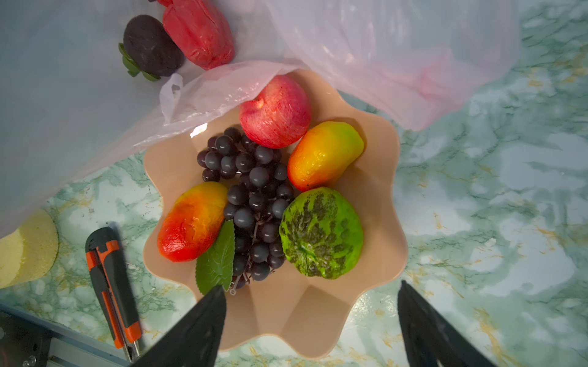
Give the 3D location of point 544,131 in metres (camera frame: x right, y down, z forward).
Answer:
(0.235, -0.045, 0.205)

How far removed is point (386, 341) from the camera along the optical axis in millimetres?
219

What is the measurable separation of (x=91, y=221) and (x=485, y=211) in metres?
0.50

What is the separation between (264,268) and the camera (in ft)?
0.65

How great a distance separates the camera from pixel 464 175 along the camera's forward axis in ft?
0.71

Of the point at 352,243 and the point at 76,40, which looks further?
the point at 76,40

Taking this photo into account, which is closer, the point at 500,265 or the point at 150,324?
the point at 500,265

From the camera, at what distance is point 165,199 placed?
21.3cm

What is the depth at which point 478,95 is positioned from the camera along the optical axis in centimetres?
21.7

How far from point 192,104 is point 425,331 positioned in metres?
0.18

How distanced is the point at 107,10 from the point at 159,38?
160mm

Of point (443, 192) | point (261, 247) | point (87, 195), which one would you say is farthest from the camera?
point (87, 195)

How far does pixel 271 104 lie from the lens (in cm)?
15.7

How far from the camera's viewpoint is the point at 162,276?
0.20 meters

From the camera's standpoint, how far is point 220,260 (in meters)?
0.19

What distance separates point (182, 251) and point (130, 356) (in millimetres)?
204

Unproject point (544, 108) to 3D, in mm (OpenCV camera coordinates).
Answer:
(236, -67, 207)

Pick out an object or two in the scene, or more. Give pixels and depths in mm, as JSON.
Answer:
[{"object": "dark fruit", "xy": [152, 46], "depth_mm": 238}, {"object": "red fruit", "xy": [198, 31], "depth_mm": 223}, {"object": "salmon bowl", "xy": [318, 317], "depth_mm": 183}, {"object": "green fruit", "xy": [321, 233], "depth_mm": 152}]
